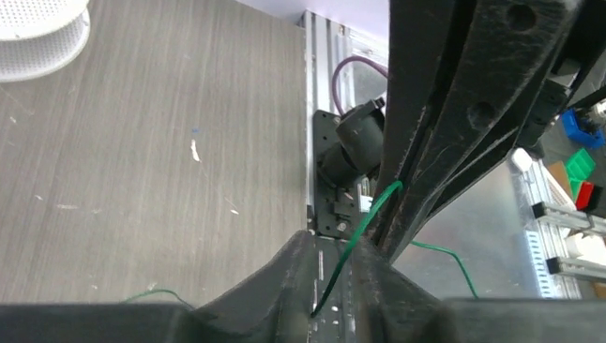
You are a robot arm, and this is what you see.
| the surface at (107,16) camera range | 0.540 m. |
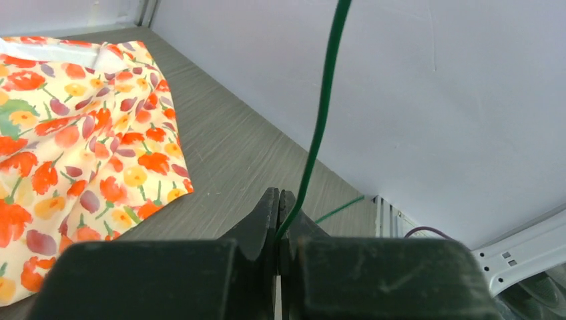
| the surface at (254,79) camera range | 0.686 m. |
